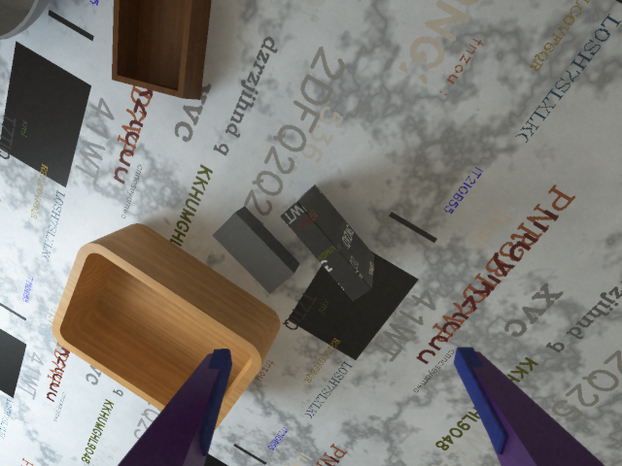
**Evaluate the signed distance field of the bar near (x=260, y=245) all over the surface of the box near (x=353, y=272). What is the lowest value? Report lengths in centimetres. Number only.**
4.0

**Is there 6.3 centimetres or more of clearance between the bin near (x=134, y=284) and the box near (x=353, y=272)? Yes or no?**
yes

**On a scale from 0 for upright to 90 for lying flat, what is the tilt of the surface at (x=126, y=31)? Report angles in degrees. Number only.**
0

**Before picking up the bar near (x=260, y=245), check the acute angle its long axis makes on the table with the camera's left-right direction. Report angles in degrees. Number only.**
46

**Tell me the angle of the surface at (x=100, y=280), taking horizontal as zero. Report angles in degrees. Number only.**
90

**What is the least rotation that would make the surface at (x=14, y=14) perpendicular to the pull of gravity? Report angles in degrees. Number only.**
44

